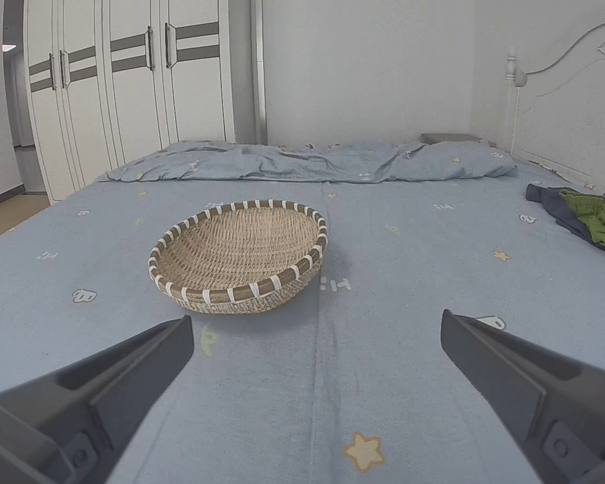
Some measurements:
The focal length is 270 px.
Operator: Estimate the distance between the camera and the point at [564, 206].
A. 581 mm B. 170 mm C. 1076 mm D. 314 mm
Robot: A.
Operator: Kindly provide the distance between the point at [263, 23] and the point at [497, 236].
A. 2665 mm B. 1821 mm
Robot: B.
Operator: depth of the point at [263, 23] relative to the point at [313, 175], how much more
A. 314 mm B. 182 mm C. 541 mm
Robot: C.
